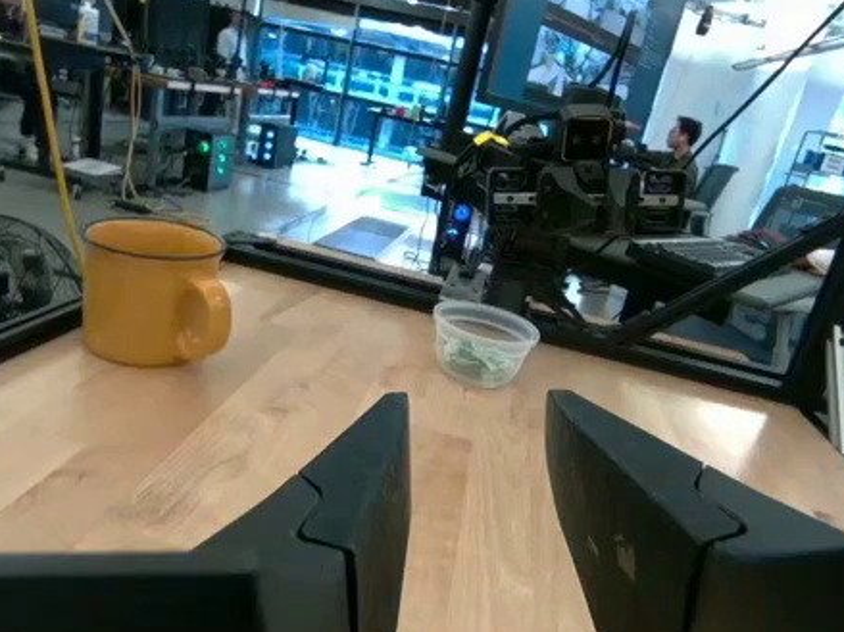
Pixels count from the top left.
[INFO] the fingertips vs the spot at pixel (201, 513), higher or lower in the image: higher
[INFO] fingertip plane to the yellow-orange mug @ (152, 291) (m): 0.35
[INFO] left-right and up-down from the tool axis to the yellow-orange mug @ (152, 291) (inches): left by 8; down by 4
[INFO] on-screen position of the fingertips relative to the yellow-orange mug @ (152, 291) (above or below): below
